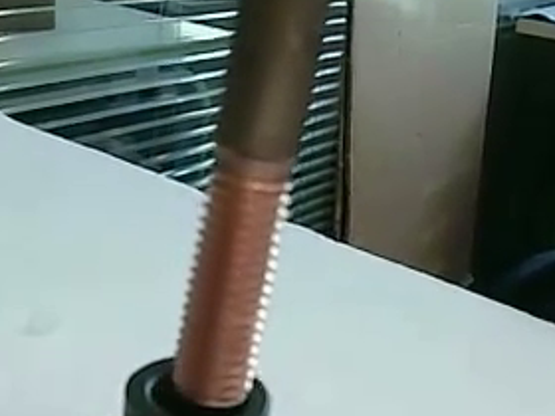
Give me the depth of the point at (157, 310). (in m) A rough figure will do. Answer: about 0.45 metres
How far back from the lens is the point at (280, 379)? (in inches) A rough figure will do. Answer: about 15 inches
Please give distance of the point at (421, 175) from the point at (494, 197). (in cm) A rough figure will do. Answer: about 19 centimetres
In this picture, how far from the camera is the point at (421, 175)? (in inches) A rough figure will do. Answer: about 64 inches
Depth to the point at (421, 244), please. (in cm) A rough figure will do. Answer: about 168 centimetres
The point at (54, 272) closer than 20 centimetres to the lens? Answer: no
